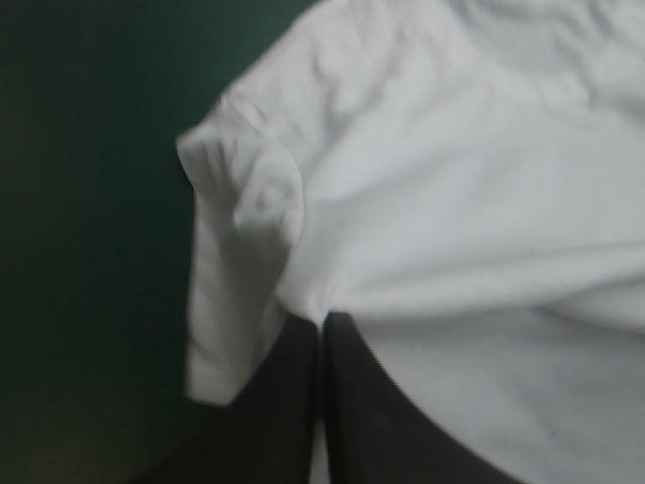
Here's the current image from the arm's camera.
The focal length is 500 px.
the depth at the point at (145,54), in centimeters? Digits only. 35
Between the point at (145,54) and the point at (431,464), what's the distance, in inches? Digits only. 14
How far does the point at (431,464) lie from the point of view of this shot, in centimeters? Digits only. 6
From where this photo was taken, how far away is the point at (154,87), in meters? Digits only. 0.34
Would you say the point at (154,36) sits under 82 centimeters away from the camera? Yep
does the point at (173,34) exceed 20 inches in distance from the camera Nope
